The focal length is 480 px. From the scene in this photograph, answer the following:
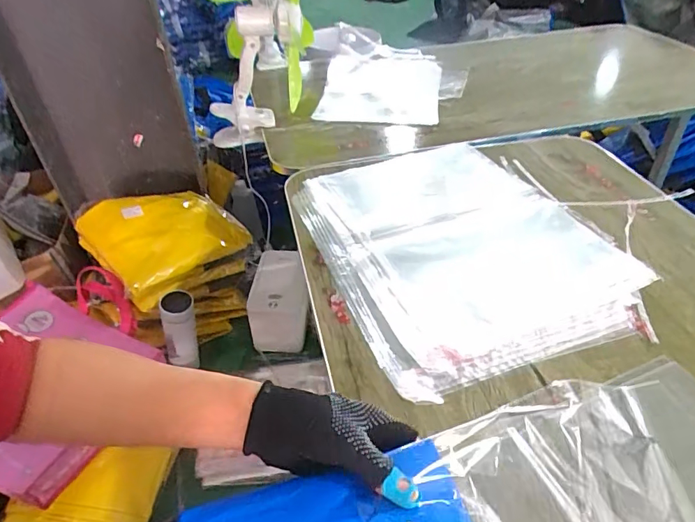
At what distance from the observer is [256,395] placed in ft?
1.167

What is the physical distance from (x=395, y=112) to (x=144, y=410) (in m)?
0.808

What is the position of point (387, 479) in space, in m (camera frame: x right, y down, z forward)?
(0.027, 0.146, 0.323)

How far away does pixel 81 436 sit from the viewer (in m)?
0.372

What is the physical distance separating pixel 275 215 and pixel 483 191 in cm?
75.4

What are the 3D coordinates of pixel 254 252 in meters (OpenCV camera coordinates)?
(-0.196, -0.017, 1.015)

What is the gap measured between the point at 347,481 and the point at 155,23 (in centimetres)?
81.2

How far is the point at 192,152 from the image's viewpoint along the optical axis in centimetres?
105.8

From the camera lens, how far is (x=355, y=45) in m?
1.338

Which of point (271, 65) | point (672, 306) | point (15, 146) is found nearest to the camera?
point (672, 306)

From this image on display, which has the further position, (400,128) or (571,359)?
(400,128)

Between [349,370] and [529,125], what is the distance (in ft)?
2.349

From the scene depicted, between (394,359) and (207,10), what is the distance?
1.713m

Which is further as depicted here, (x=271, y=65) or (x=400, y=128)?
(x=271, y=65)

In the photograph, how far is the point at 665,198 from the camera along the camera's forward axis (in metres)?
0.784

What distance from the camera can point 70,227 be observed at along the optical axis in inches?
41.37

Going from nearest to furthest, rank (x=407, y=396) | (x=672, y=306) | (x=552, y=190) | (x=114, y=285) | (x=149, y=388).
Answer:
(x=149, y=388) → (x=407, y=396) → (x=672, y=306) → (x=552, y=190) → (x=114, y=285)

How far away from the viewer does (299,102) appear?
102.5cm

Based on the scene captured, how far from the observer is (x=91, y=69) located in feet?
2.929

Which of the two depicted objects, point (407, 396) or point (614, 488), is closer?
point (614, 488)

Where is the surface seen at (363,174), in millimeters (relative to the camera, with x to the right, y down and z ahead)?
(29, -152, 850)

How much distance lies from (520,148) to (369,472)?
2.596ft

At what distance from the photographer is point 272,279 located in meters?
1.084
